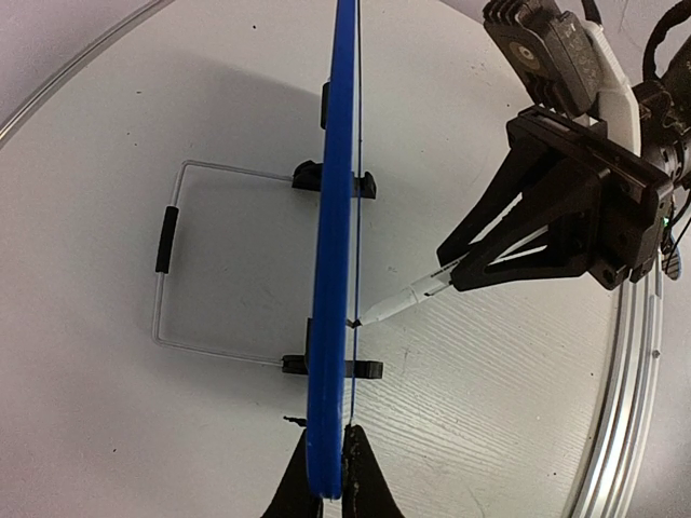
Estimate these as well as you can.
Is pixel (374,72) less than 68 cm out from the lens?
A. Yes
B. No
A
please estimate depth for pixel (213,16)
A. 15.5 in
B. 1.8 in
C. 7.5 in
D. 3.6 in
A
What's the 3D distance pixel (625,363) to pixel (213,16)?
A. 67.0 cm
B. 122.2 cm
A
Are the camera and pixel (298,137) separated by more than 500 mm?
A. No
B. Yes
A
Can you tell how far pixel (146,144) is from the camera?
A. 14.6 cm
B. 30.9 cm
B
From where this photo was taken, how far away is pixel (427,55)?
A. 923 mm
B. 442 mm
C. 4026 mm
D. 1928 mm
B
